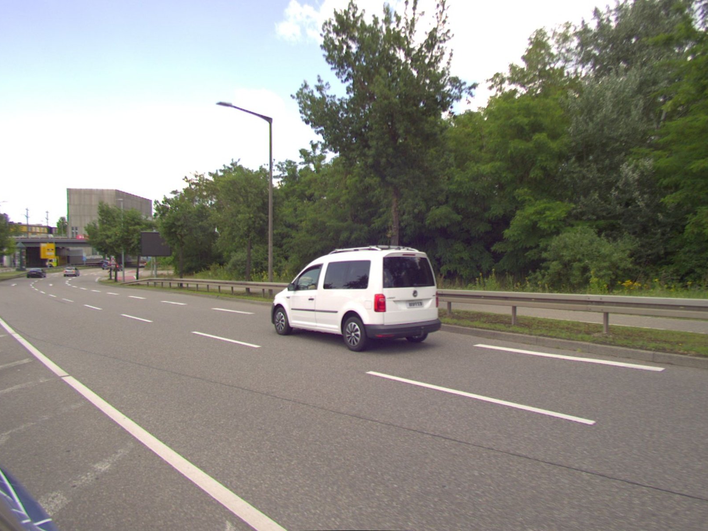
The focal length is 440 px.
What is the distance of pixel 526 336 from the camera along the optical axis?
28.6ft

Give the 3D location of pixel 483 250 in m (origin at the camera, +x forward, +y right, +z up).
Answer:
(21.99, 6.49, 0.75)

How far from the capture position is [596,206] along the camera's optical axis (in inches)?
682

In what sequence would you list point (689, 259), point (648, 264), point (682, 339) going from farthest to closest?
point (648, 264)
point (689, 259)
point (682, 339)

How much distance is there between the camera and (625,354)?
7.10 meters

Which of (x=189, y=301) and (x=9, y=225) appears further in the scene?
(x=9, y=225)

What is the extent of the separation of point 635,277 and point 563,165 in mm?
5230

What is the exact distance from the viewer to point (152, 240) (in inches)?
1546

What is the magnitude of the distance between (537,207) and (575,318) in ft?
27.4

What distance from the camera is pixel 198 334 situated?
1069 centimetres

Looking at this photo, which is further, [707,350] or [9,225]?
[9,225]

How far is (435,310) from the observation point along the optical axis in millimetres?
6721

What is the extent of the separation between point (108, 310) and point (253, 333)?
11032 millimetres

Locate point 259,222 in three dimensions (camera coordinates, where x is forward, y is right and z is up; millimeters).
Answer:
(22142, -4752, 2095)

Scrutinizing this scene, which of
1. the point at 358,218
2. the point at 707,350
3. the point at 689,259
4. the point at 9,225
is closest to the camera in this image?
the point at 707,350

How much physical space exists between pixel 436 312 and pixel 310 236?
82.9ft

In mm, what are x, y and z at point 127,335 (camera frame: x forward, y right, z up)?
(10777, -5508, -1650)

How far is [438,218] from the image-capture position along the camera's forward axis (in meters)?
19.9

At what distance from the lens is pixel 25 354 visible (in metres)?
8.39

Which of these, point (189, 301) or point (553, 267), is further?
point (189, 301)

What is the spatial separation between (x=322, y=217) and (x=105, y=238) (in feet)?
117

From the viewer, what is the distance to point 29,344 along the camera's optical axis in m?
9.63

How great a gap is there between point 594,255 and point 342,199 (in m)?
12.8
